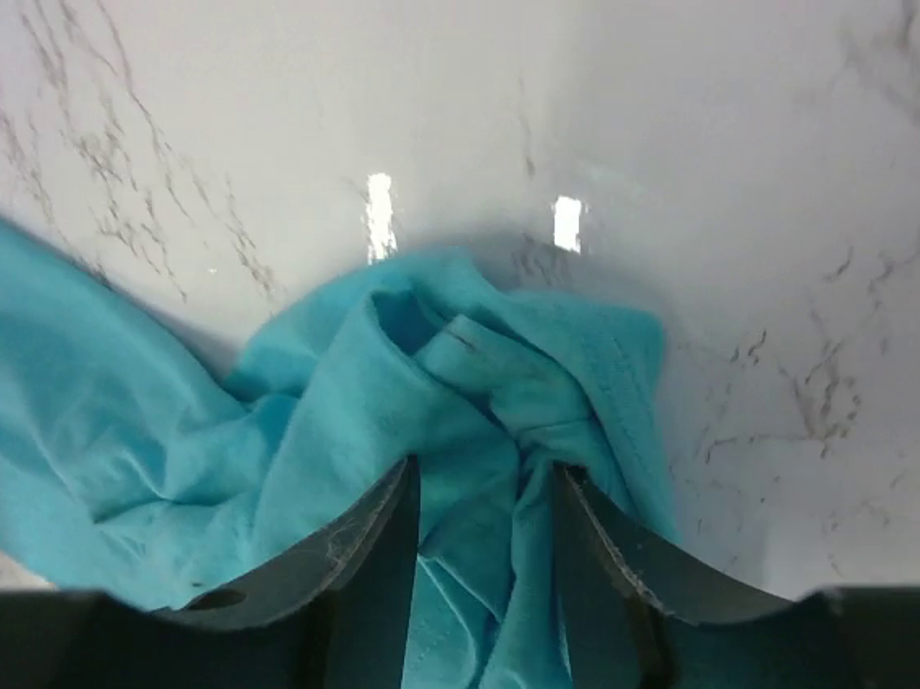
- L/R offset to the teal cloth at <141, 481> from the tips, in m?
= left: 0.12
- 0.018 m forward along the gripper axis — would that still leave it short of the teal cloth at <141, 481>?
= yep
